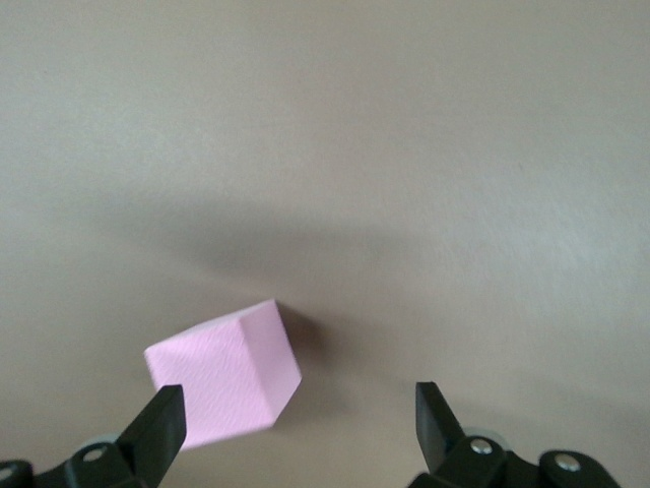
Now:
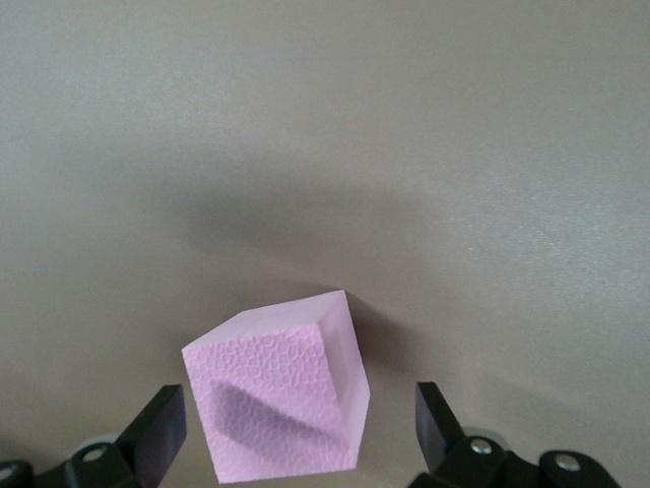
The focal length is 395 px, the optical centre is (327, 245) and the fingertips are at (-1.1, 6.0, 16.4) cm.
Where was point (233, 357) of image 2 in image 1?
[183, 352]
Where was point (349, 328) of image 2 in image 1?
[278, 327]
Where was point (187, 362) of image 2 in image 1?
[150, 359]
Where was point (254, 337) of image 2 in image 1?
[198, 335]
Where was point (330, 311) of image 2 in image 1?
[261, 316]
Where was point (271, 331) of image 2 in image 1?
[210, 330]
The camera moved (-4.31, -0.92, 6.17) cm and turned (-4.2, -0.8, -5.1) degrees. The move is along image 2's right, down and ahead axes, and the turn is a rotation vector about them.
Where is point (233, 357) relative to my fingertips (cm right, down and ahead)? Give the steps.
Match in image 1: (183, 352)
Lens distortion: small
Corrected for the turn = (183, 352) rotated by (4.2, 0.8, 5.1) degrees = (184, 308)
Disparity in x = 184 - 233 = -49 px
Pixels from centre = 184 - 327 = -143 px
Depth = (focal length × move right - pixels from centre × move ahead) / disparity = (395 × (-4.31) - (-143) × 6.17) / (-49) = (-1702.45 - (-882.31)) / (-49) = -820.14 / (-49) = 16.7 cm
Right of the camera = (x - centre x) × depth / focal length = (233 - 327) × 16.7 / 395 = -4.0 cm
Down from the camera = (y - centre y) × depth / focal length = (357 - 245) × 16.7 / 395 = 4.7 cm
From the fingertips = (right, down, depth) - fingertips = (-4.0, 4.7, 16.7) - (-1.1, 6.0, 16.4) = (-2.9, -1.3, 0.3) cm
Would the fingertips close on that exact spot? maybe
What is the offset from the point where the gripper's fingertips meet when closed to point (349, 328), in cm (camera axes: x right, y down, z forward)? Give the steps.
Match in image 1: (278, 327)
Lens distortion: small
Corrected for the turn = (278, 327) rotated by (4.2, 0.8, 5.1) degrees = (278, 293)
Disparity in x = 278 - 349 = -71 px
Pixels from centre = 278 - 327 = -49 px
Depth = (focal length × move right - pixels from centre × move ahead) / disparity = (395 × (-4.31) - (-49) × 6.17) / (-71) = (-1702.45 - (-302.33)) / (-71) = -1400.12 / (-71) = 19.7 cm
Right of the camera = (x - centre x) × depth / focal length = (349 - 327) × 19.7 / 395 = 1.1 cm
Down from the camera = (y - centre y) × depth / focal length = (328 - 245) × 19.7 / 395 = 4.1 cm
From the fingertips = (right, down, depth) - fingertips = (1.1, 4.1, 19.7) - (-1.1, 6.0, 16.4) = (2.2, -1.9, 3.3) cm
Would the fingertips close on that exact spot? no
